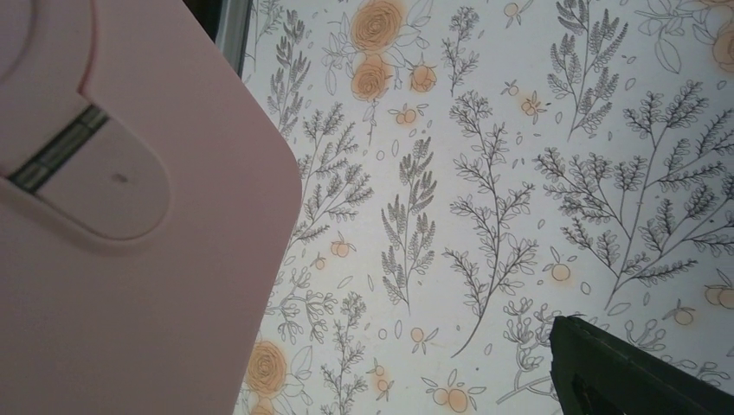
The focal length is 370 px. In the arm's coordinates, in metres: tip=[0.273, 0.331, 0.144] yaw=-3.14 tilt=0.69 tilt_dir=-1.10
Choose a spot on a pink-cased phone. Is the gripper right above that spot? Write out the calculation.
Pink-cased phone: at (151, 183)
Where the gripper would land: (460, 302)
Gap right in the picture ≈ -0.018 m
Gap up in the picture ≈ 0.032 m
Picture right, in the arm's axes = (cos(yaw), sin(yaw)) = (cos(-3.14), sin(-3.14)) = (-1.000, -0.002)
Picture up, in the arm's axes = (-sin(yaw), cos(yaw)) = (0.002, -1.000)
Move = gap right · picture right + gap up · picture up = -0.018 · (-1.000, -0.002) + 0.032 · (0.002, -1.000) = (0.018, -0.032) m
New position = tip + move = (0.273, 0.331) + (0.018, -0.032) = (0.291, 0.299) m
Length of the move = √(0.018² + (-0.032)²) = 0.037 m
Lined up (within 0.02 m)? 0.037 ≥ 0.02, so no
